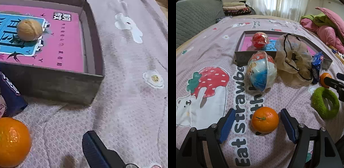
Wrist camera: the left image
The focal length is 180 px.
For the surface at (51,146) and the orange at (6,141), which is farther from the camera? Farther: the surface at (51,146)
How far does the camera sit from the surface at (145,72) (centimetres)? Estimated at 24.9 centimetres.
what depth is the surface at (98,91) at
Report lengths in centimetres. 18.7 centimetres from the camera.
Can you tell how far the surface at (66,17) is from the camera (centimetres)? It's 29.3 centimetres away.
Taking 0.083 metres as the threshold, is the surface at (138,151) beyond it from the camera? yep
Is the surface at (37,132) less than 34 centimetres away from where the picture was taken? yep
